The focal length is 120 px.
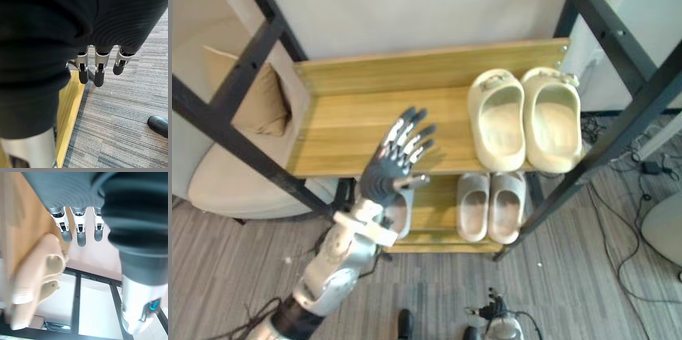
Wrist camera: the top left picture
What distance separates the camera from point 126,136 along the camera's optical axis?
1.694 ft

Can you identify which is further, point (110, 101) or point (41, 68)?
point (110, 101)

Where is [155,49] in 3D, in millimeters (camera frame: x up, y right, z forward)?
(169, 353, 559)

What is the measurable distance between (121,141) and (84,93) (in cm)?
30.7

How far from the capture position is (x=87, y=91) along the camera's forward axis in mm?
661

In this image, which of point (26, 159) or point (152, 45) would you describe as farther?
point (152, 45)

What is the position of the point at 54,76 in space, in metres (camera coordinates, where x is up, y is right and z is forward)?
(0.003, -0.014, 0.055)

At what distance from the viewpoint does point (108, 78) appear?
2.055ft

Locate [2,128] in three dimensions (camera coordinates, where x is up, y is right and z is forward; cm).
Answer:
(-1.9, -3.5, 5.1)

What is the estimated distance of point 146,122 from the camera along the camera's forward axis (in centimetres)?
49.5

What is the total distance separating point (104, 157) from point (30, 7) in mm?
628

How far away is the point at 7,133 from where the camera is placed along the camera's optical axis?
52 mm

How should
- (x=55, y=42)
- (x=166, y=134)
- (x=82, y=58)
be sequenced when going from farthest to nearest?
(x=166, y=134)
(x=82, y=58)
(x=55, y=42)

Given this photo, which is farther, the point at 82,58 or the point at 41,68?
the point at 82,58

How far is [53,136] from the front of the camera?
67 millimetres

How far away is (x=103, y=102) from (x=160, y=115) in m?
0.261

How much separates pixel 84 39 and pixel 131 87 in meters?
0.543

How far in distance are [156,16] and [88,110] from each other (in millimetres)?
597

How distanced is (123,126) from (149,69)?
298mm

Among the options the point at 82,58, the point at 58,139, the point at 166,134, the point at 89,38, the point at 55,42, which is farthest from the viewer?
the point at 58,139

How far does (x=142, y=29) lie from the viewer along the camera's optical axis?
6.7 cm

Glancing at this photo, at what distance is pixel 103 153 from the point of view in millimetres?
539

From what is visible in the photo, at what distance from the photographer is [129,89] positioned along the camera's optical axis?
562mm
